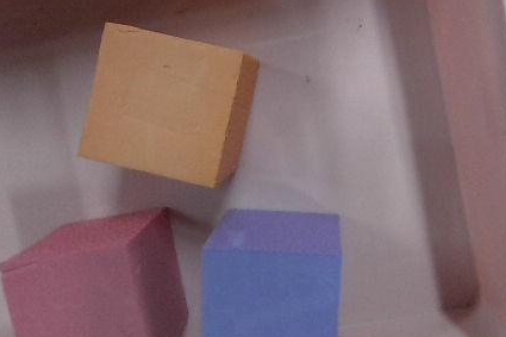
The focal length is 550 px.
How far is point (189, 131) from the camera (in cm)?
24.1
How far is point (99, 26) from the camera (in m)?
0.30
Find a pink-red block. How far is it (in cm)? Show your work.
Location: (94, 293)
Edge pixels: (12, 320), (181, 286)
Size in the image = sqrt((181 - 12)**2 + (320 - 286)**2) = 172 px
Actual size ~ 8.1 cm
Depth = focal length * actual size / size in the image = 550 * 8.1 / 172 = 25.9 cm
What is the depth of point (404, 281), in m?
0.30
